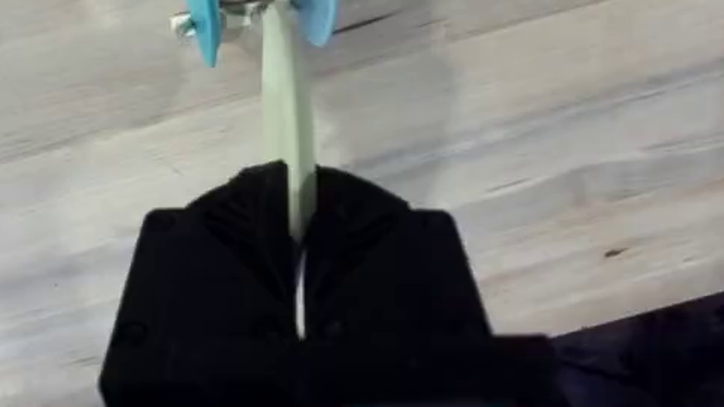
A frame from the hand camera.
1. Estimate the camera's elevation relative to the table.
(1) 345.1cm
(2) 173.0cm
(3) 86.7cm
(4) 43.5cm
4
